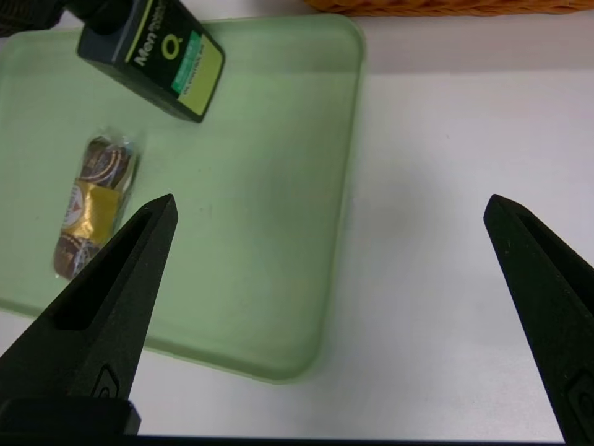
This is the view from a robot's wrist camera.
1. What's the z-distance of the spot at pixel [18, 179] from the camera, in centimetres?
38.7 centimetres
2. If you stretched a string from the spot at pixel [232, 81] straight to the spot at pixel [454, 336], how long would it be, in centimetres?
25.3 centimetres
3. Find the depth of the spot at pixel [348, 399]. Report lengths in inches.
10.5 inches
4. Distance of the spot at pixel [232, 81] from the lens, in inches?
13.0 inches
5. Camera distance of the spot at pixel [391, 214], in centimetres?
27.7 centimetres
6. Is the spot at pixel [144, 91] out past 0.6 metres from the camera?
No
